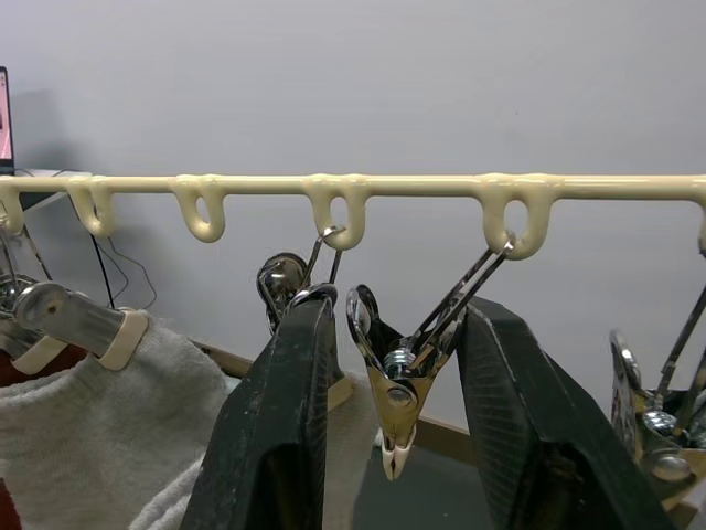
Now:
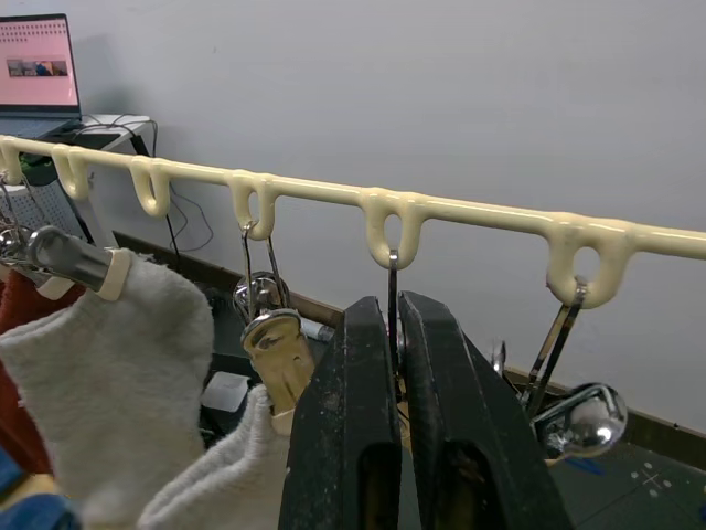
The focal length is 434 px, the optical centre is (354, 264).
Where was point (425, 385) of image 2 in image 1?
on the gripper
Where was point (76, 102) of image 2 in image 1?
[10, 156]
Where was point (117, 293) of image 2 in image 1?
moved
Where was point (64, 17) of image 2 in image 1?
[4, 70]
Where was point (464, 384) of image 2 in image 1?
on the gripper
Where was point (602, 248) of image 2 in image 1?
moved
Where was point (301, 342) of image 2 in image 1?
moved
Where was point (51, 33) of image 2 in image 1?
out of view
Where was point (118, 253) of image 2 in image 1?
moved
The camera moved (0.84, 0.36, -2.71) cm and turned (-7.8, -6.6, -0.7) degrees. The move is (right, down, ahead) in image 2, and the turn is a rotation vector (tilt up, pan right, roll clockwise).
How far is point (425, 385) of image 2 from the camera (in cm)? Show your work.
Same point in image 1: it moves with the camera, so can't triangulate
Estimated depth: about 7.0 cm
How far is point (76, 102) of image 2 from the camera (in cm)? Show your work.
Same point in image 1: (10, 156)
Lens distortion: small
Without the rotation = (10, 156) rotated by (7.8, 6.6, 0.7) degrees = (74, 98)
Parallax in y = 98 - 102 = -4 px, too small to triangulate
Estimated depth: about 102.1 cm
